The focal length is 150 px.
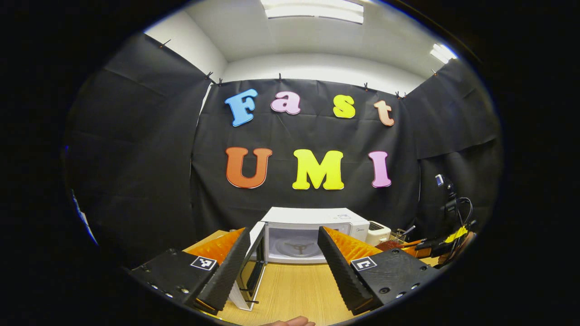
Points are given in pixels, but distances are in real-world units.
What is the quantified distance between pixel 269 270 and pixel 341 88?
1.475 meters

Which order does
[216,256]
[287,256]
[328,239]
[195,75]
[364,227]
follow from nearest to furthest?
1. [216,256]
2. [328,239]
3. [364,227]
4. [287,256]
5. [195,75]

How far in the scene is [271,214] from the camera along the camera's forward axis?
0.568 metres

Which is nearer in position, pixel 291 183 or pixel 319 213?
pixel 319 213

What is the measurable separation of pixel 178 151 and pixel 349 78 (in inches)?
63.52

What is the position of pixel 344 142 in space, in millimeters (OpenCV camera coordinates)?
(398, -174, 950)

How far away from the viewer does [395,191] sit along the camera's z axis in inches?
32.44

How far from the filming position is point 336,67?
1.150 m

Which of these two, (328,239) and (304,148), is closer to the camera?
(328,239)

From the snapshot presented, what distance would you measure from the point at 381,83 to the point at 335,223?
1.579m

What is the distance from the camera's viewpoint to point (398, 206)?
0.798 m

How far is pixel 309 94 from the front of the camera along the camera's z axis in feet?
3.363

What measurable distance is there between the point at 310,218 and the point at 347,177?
0.500 meters

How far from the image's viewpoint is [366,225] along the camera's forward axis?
0.411 meters

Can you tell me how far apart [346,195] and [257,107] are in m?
0.950

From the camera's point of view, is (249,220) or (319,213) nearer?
(319,213)

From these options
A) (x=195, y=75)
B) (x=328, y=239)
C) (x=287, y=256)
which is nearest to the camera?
(x=328, y=239)

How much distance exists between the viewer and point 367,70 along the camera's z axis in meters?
1.115

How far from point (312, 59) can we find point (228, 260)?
191.5 centimetres

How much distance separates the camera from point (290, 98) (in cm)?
101.7

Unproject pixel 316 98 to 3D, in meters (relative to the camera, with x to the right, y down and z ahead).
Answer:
(0.221, -0.587, 1.016)

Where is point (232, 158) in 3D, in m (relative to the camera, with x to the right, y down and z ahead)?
(-0.361, -0.048, 0.899)

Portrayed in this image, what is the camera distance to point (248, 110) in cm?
99.2
